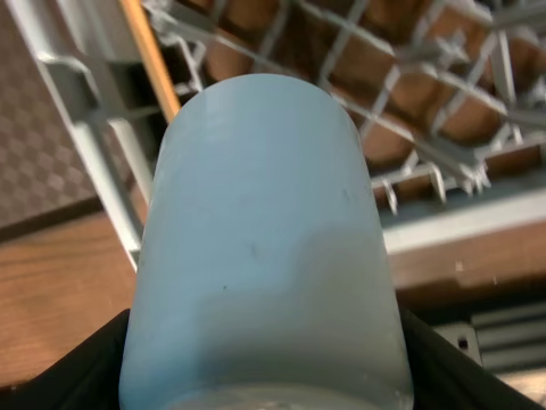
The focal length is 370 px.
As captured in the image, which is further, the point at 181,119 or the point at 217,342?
the point at 181,119

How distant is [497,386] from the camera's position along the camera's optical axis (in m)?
0.063

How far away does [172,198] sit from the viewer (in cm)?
8.7

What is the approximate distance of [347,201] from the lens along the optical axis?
8.5 centimetres

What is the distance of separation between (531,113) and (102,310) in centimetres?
34.6

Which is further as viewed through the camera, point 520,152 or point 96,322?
point 96,322

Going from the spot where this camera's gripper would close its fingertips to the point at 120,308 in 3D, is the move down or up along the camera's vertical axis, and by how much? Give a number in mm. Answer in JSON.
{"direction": "down", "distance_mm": 57}

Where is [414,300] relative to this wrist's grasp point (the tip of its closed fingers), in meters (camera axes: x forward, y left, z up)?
(0.194, -0.114, -0.038)

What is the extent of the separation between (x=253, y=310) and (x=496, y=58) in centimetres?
22.3

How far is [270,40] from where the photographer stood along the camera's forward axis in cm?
23.0

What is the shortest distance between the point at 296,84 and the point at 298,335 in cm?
7.3

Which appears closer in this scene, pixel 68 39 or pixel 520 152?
pixel 68 39

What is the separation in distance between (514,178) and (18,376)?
10.74 inches

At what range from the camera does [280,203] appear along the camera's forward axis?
78mm

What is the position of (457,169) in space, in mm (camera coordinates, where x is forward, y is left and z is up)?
(167, -81, 16)

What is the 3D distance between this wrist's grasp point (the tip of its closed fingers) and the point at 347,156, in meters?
0.053

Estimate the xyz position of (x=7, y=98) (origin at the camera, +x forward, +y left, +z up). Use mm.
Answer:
(261, 198, 79)

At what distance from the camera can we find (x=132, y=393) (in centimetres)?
6.5

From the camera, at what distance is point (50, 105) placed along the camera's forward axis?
26.0cm

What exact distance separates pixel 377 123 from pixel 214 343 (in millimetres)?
209

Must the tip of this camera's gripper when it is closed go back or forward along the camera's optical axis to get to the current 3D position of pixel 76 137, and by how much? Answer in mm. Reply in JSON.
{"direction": "forward", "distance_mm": 68}

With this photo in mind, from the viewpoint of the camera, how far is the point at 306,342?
6.3cm

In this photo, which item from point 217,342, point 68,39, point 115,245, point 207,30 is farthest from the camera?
point 115,245

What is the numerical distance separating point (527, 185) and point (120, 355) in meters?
0.249

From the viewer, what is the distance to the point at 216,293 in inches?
2.64

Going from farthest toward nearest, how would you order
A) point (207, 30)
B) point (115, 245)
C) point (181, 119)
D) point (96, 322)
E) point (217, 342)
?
point (96, 322) > point (115, 245) > point (207, 30) > point (181, 119) > point (217, 342)

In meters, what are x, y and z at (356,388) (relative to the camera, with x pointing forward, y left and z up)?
(0.062, -0.014, -0.031)
